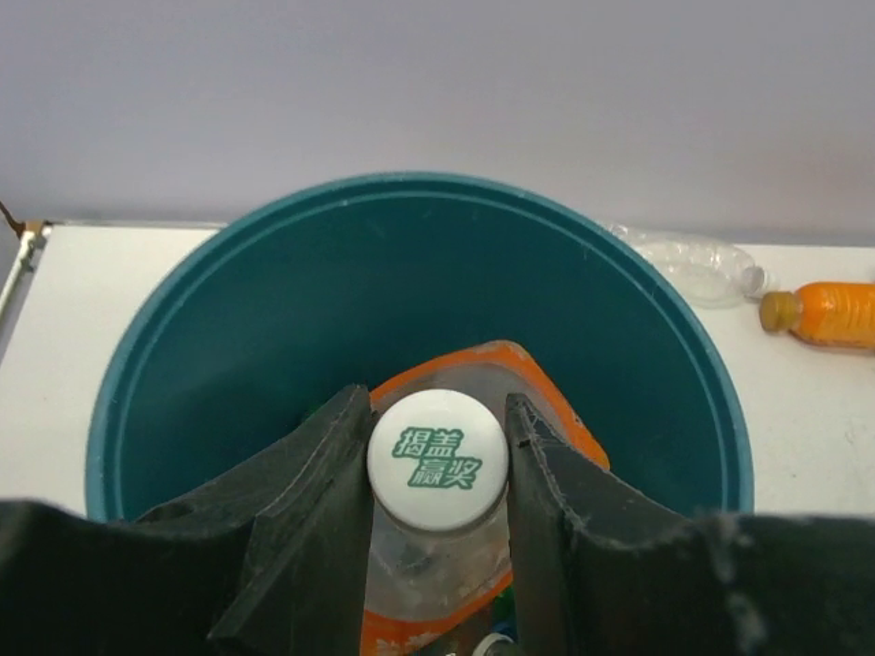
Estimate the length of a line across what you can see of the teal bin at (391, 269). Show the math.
True size ~ 23.8 cm
Opposite edges: (116, 348), (709, 341)
Apparent size = sqrt((709 - 116)**2 + (348 - 341)**2) = 593 px
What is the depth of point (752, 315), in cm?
62.2
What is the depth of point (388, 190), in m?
0.29
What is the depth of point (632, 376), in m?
0.29
